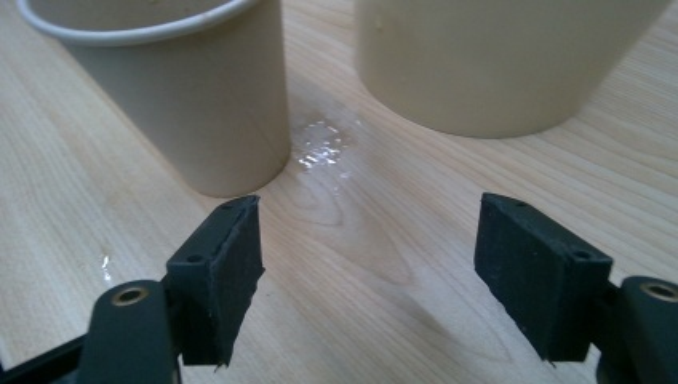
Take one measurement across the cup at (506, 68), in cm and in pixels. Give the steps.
Actual span ≈ 11.6 cm
Edge pixels: (357, 68), (611, 68)
Apparent span = 611 - 357 = 254 px
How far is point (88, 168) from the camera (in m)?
0.166
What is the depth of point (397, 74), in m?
0.162
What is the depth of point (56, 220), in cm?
15.0
